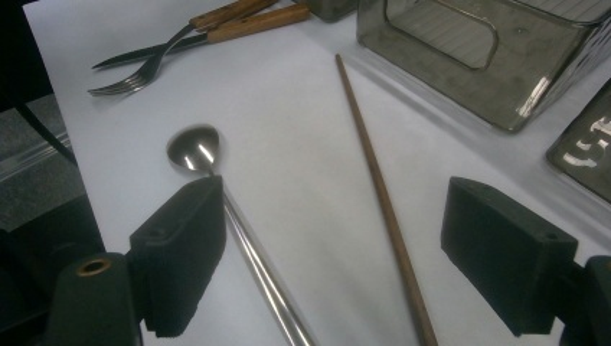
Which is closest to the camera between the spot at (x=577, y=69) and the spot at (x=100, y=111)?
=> The spot at (x=577, y=69) is closer to the camera.
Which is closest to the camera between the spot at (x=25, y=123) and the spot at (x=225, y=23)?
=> The spot at (x=225, y=23) is closer to the camera.
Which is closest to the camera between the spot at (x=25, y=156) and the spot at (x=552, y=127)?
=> The spot at (x=552, y=127) is closer to the camera.
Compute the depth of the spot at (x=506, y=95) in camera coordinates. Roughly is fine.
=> Close to 7in.
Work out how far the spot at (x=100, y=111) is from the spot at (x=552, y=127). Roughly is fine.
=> Around 13in, point to point.
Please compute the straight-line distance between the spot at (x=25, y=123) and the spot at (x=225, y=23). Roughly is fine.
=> Close to 55in.
